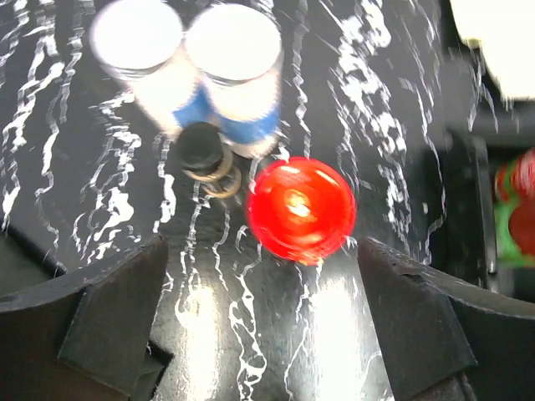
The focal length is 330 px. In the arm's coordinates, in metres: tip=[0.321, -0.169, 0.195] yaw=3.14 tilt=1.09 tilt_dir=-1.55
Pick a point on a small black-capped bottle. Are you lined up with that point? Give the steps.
Small black-capped bottle: pixel (201, 146)
Where the gripper would land if lowered vertically: (272, 264)
Gap right in the image ≈ -0.053 m
Gap up in the image ≈ 0.083 m
Image right, in the arm's axes = (cos(yaw), sin(yaw)) = (cos(3.14), sin(3.14)) = (-1.000, 0.002)
Image up, in the arm's axes = (-sin(yaw), cos(yaw)) = (-0.002, -1.000)
Move = gap right × image right + gap up × image up = -0.053 × (-1.000, 0.002) + 0.083 × (-0.002, -1.000) = (0.053, -0.083) m
Goal = tip + move = (0.321, -0.169) + (0.053, -0.083) = (0.374, -0.252) m
Distance to move = √(0.053² + (-0.083)²) = 0.098 m
Lined up (within 0.02 m)? 0.098 ≥ 0.02, so no
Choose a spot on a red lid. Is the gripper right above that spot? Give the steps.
Red lid: pixel (301, 209)
Where the gripper would land if lowered vertically: (272, 264)
Gap right in the image ≈ 0.020 m
Gap up in the image ≈ 0.028 m
Image right, in the arm's axes = (cos(yaw), sin(yaw)) = (cos(3.14), sin(3.14)) = (-1.000, 0.002)
Image up, in the arm's axes = (-sin(yaw), cos(yaw)) = (-0.002, -1.000)
Move = gap right × image right + gap up × image up = 0.020 × (-1.000, 0.002) + 0.028 × (-0.002, -1.000) = (-0.020, -0.028) m
Goal = tip + move = (0.321, -0.169) + (-0.020, -0.028) = (0.301, -0.197) m
Distance to move = √((-0.020)² + (-0.028)²) = 0.034 m
Lined up (within 0.02 m)? 0.034 ≥ 0.02, so no
